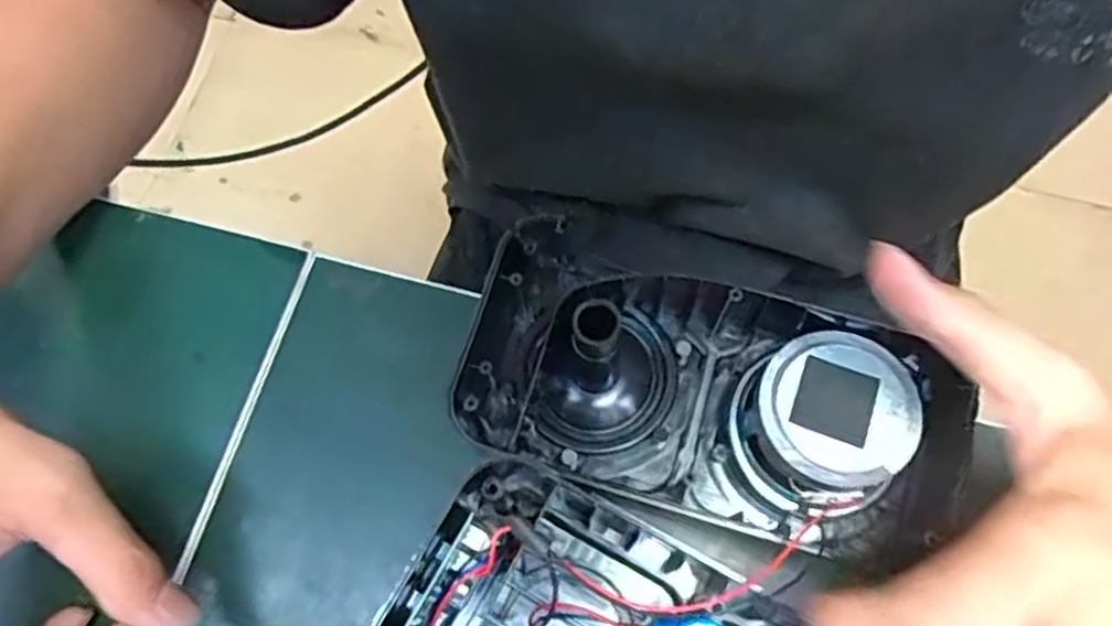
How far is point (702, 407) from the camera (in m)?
0.282
